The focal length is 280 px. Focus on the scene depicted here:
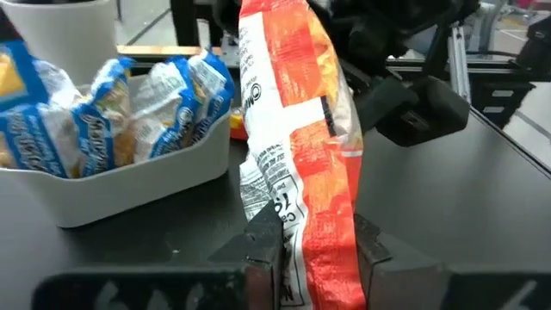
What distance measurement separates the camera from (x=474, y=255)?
0.257 m

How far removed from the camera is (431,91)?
0.599 feet

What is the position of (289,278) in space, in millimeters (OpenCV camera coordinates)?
(3, 31, 72)

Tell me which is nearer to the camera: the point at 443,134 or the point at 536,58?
the point at 443,134

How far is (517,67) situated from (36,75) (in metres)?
0.815

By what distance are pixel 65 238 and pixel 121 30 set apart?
12.324 ft

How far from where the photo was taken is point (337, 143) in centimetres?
7.4

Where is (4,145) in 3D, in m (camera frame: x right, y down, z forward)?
(-0.205, -0.009, 0.208)

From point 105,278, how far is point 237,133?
34.0 centimetres

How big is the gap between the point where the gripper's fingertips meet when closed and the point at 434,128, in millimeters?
147

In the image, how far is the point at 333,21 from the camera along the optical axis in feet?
0.593

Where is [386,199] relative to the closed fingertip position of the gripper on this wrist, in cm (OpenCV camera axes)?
(10.9, 2.7, 19.8)

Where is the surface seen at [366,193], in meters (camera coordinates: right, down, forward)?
(0.099, 0.040, 0.313)

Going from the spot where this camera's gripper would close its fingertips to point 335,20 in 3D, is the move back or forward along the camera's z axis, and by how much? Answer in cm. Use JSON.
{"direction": "forward", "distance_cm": 7.1}

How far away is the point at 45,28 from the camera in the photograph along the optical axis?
36.2cm

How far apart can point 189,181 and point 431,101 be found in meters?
0.232

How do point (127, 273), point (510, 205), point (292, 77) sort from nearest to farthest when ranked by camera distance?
point (127, 273) → point (292, 77) → point (510, 205)

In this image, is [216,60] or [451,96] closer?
[451,96]

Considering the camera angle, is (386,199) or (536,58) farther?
(536,58)

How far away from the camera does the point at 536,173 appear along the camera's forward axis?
1.158 ft

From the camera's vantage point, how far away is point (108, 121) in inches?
8.97

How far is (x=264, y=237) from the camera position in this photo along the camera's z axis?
0.228 ft

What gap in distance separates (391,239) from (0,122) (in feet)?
0.888

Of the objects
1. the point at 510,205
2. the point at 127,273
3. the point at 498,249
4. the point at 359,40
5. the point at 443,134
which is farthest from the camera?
the point at 510,205

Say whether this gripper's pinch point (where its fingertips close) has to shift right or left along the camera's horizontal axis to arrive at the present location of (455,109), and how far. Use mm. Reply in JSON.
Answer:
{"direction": "right", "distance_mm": 108}

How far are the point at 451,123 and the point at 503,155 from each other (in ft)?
0.887

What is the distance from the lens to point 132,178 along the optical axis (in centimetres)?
25.3
